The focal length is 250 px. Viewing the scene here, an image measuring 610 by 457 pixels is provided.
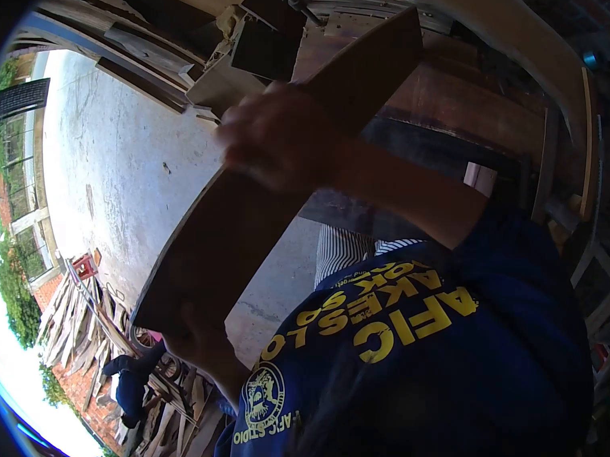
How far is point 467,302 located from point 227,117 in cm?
27.3

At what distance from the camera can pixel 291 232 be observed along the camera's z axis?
1531 mm

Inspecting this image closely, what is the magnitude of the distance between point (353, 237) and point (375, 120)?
33.6 cm

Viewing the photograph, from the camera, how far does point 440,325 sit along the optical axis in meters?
0.183

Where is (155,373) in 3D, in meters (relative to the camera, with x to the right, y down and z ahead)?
(-1.608, 1.454, 1.868)

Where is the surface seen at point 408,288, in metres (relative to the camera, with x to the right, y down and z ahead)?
(0.106, 0.063, 0.234)

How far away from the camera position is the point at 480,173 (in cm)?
38.9

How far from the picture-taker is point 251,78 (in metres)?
0.721

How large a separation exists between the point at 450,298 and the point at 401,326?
0.187 feet

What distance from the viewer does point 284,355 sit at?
0.782ft

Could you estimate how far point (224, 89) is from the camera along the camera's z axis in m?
0.732

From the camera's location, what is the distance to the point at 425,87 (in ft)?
1.279

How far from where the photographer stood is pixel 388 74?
12.18 inches

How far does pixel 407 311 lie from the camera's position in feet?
0.683

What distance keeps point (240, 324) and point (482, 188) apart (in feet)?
7.025

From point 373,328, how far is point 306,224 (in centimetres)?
126.8

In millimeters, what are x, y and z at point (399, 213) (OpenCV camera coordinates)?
(105, -17, 260)
